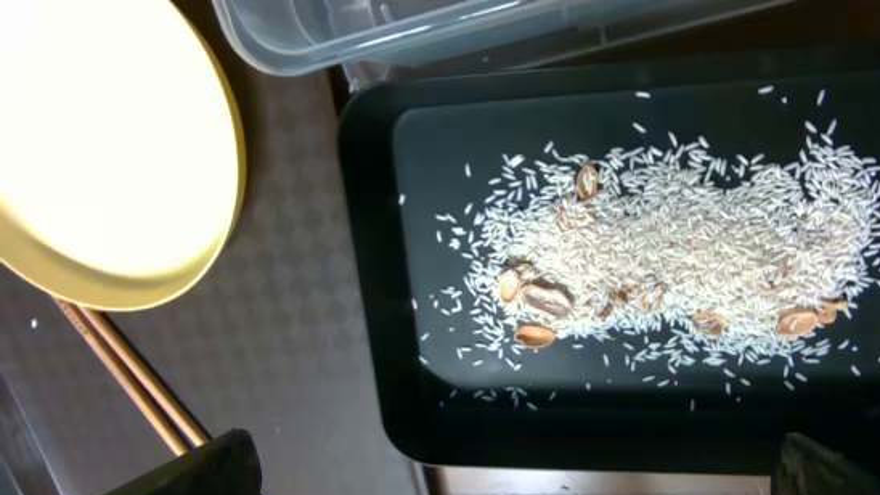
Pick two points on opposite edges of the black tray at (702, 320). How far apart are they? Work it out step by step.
Physical span ≈ 19.6 cm
Endpoints: (680, 62), (715, 472)
Span in pixels = √((715 - 680)² + (472 - 62)²) = 411 px
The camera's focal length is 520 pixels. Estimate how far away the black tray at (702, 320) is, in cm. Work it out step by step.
Depth = focal length · physical span / span in pixels = 520 · 19.6 / 411 = 24.8 cm
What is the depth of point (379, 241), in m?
0.265
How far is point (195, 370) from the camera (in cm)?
32.1
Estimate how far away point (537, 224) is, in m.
0.260
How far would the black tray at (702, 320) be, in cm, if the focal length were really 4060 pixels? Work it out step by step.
Depth = focal length · physical span / span in pixels = 4060 · 19.6 / 411 = 193.6 cm
